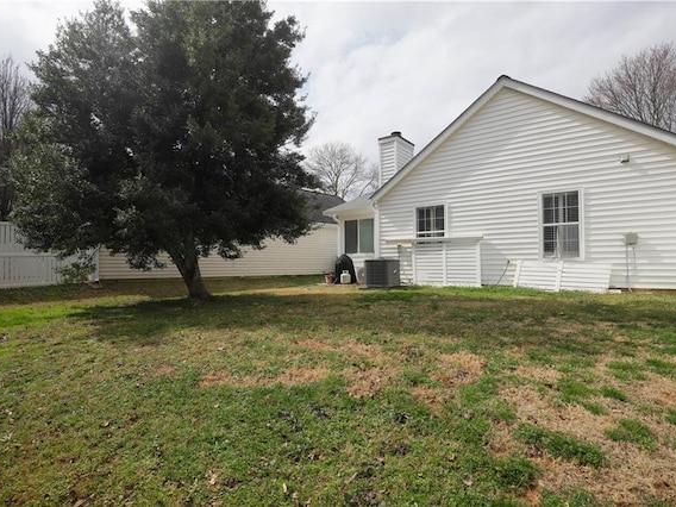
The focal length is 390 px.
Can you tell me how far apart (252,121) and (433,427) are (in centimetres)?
719

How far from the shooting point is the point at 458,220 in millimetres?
11370

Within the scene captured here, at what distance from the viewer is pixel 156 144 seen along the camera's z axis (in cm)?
825

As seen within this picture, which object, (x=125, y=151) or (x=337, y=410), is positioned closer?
(x=337, y=410)

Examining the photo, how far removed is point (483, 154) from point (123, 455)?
426 inches

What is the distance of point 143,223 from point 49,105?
139 inches

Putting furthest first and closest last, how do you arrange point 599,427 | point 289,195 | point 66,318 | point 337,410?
point 289,195
point 66,318
point 337,410
point 599,427

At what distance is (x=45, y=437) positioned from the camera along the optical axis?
3420 mm

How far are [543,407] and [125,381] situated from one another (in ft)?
13.4

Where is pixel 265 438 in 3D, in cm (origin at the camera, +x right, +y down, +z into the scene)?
(-54, 140, 297)

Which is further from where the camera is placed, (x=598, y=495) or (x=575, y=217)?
(x=575, y=217)

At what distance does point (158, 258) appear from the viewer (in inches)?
634

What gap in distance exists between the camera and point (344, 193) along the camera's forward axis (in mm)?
37869

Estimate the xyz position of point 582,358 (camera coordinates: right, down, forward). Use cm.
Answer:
(254, 109, 400)

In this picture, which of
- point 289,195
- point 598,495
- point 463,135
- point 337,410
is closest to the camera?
point 598,495

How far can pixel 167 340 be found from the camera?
563cm

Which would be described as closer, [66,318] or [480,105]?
[66,318]

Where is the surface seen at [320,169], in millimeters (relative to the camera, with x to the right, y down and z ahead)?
(-1624, -8022, 37356)

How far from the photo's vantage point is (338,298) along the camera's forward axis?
9.46 metres

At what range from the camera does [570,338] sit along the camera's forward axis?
4.77 metres

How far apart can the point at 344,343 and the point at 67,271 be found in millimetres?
6795

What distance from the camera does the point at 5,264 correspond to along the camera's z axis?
11.6 m

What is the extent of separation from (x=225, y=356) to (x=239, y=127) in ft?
16.8
